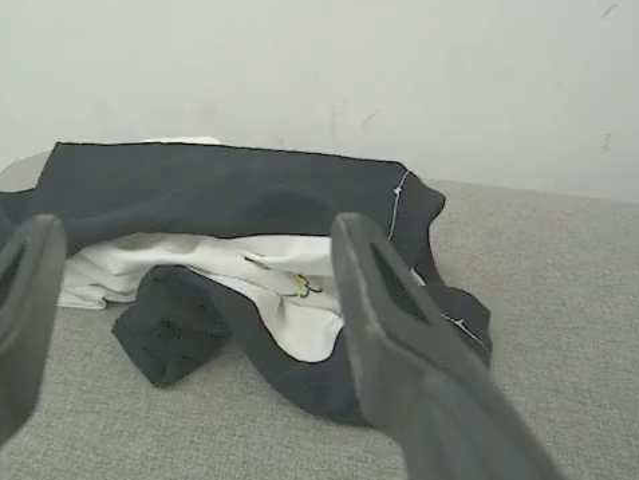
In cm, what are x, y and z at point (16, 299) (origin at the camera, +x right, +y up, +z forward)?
(-3.9, -0.8, 8.2)

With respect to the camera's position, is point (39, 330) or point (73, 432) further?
point (73, 432)

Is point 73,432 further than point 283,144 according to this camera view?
No

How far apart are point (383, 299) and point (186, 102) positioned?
2.068ft

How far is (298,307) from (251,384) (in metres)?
0.046

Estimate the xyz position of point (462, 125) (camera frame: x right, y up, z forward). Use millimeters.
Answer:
(137, 111, 659)

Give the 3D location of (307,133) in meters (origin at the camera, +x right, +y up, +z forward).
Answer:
(-0.013, 0.109, 0.685)

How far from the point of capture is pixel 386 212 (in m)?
0.327

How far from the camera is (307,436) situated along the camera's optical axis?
31.1 centimetres

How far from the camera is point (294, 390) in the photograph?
31.5 centimetres

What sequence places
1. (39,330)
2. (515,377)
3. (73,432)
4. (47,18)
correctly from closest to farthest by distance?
(39,330) → (73,432) → (515,377) → (47,18)

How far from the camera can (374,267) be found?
0.094 meters

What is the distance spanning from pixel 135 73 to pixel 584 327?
49.0cm

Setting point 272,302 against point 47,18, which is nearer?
point 272,302

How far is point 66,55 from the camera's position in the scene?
0.668 meters

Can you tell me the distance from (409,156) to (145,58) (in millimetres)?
290

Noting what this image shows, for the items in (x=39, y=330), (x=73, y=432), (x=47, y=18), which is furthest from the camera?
(x=47, y=18)

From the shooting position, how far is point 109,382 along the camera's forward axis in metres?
0.329

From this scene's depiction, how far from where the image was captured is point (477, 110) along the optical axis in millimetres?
648

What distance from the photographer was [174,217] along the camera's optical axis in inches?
12.61

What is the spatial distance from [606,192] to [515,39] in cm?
18.0

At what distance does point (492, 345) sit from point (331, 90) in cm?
36.4

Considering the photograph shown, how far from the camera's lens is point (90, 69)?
2.210 ft
